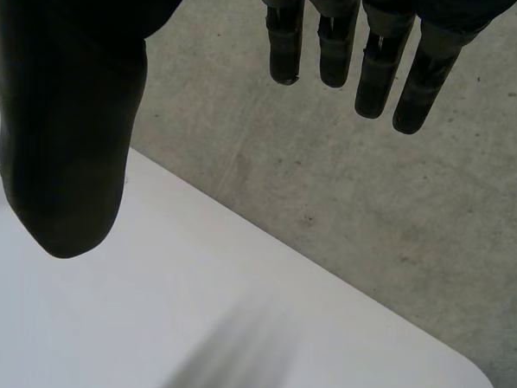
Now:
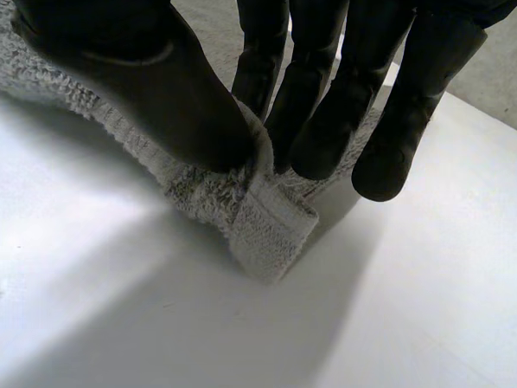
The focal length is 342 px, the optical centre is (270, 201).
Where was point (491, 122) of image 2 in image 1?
[363, 304]
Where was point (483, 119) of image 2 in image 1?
[357, 304]
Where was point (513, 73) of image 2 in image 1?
[375, 263]
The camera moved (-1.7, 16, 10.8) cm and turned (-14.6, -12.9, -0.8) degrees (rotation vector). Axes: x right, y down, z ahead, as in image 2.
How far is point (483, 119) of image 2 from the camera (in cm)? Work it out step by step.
In image 1: (357, 304)
Lens distortion: small
Without the rotation = (357, 304) rotated by (14.6, 12.9, 0.8) degrees = (439, 220)
Disparity in y = 220 - 119 = 101 px
Pixels from centre = 220 - 201 = 19 px
Depth = (focal length · move down - pixels from centre · move ahead) / disparity = (342 · 16 - 19 · 10.8) / 101 = (5472 - 205.2) / 101 = 5266.8 / 101 = 52.1 cm
